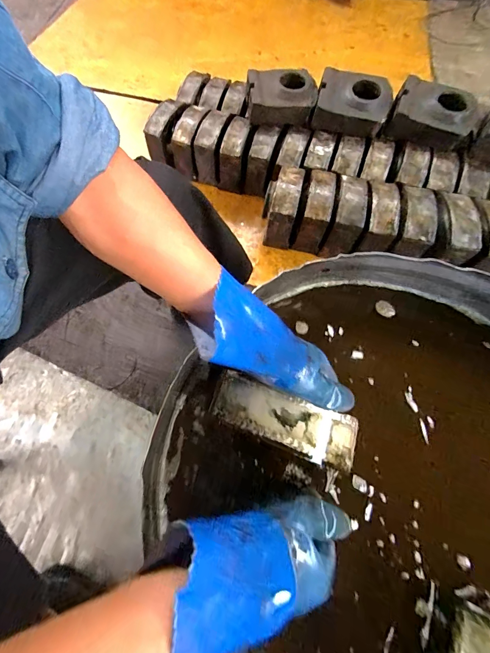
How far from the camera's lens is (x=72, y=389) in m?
0.781

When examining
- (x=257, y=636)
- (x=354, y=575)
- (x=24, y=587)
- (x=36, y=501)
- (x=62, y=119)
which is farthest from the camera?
(x=36, y=501)

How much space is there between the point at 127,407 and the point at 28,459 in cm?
23.1

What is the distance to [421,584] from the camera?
466 mm

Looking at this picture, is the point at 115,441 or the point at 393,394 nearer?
the point at 393,394

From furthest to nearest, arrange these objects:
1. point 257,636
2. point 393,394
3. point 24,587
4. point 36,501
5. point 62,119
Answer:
point 36,501 > point 393,394 > point 24,587 > point 257,636 > point 62,119

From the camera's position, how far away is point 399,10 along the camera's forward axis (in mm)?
1359

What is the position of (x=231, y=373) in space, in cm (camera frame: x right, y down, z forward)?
(-2.2, 5.0, 43.3)

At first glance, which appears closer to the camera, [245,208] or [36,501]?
[36,501]

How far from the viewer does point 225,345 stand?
0.307 m

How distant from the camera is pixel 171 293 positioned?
33.1 cm

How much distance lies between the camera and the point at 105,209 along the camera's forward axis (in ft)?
0.905

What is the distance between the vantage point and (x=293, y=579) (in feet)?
1.041

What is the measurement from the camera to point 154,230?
0.296 metres

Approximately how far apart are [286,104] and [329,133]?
150 millimetres

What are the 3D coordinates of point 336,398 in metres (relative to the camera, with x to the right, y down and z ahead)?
(0.089, 0.066, 0.389)

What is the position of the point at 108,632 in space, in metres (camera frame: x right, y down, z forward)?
(-0.091, 0.188, 0.250)

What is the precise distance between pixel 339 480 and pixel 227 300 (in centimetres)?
29.8

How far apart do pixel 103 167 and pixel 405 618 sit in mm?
551

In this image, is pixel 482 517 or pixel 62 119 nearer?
pixel 62 119

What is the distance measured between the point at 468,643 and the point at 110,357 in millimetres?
709

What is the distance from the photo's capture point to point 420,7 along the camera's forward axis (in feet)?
4.483

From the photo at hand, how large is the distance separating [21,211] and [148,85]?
1.378m
